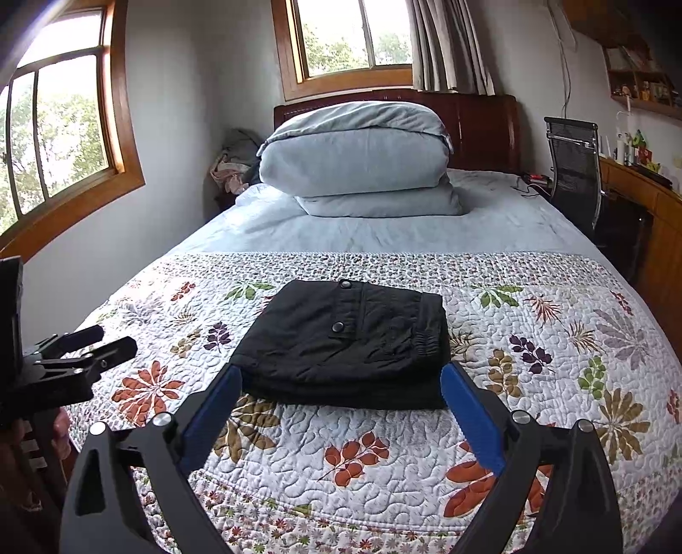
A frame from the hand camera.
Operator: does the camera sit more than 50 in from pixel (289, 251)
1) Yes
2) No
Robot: 2
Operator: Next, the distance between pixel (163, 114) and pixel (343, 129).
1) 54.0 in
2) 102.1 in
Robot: 1
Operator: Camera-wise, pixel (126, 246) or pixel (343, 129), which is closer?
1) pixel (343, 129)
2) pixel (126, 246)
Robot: 1
